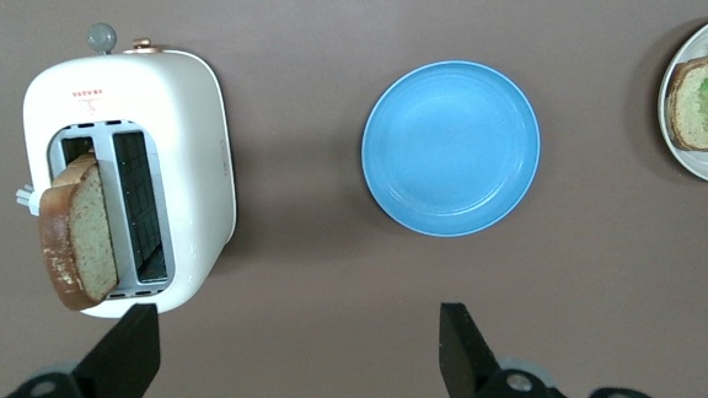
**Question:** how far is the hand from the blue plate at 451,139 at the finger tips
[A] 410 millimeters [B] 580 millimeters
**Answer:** A

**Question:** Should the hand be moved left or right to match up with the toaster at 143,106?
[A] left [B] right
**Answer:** A

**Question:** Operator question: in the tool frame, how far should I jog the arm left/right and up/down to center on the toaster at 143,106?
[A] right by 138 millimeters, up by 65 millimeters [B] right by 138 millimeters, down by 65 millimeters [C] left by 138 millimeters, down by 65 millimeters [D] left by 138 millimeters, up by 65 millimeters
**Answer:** D

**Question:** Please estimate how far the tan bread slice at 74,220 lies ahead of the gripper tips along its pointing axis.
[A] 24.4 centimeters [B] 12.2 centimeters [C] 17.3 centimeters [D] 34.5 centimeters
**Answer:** C

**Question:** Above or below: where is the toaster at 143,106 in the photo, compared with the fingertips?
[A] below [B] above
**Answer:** B

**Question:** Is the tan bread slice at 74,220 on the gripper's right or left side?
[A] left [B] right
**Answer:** A

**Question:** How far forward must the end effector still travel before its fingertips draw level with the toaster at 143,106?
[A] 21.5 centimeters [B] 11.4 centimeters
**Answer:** A

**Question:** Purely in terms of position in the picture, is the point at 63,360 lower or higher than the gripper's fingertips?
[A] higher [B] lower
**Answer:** B

